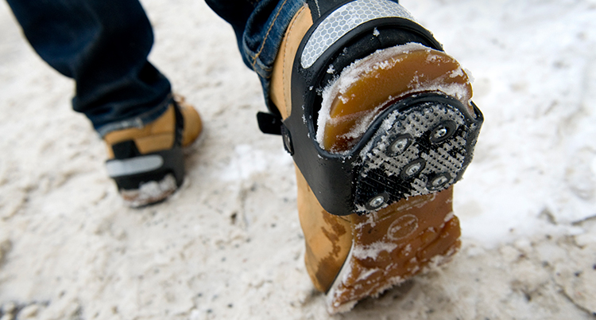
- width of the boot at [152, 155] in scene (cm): 10.7
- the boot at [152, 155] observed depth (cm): 57.4
